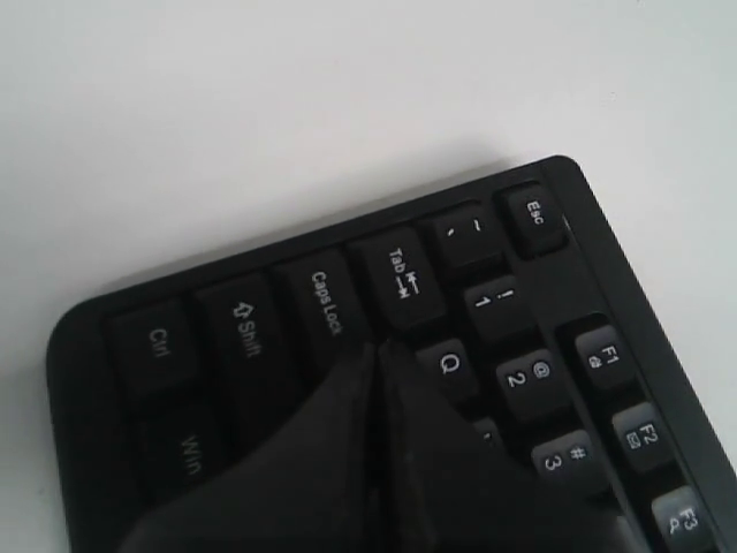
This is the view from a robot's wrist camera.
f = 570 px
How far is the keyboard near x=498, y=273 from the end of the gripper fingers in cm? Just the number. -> 4.5
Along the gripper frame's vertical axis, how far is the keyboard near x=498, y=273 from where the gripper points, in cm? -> 2.1 up
